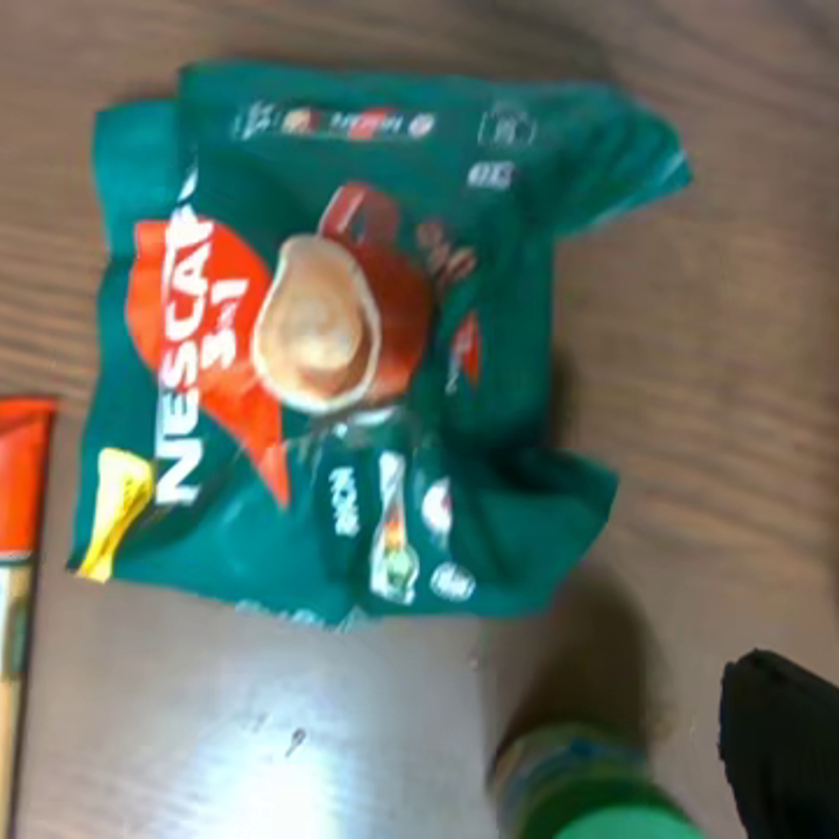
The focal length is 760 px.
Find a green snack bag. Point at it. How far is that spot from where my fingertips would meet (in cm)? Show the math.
Where the fingertips would meet: pixel (344, 689), depth ≈ 9.5 cm
Green snack bag: pixel (329, 485), depth ≈ 24.5 cm
Ahead = object depth − fingertip depth = 24.5 − 9.5 = 15.0 cm
Right of the fingertips ≈ -0.6 cm
Down from the fingertips ≈ -1.3 cm
Straight-line distance = √(ahead² + right² + down²) = √(15.0² + (-0.6)² + (-1.3)²) = 15.1 cm
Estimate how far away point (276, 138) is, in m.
0.25
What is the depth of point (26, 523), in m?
0.32
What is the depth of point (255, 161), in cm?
25.6
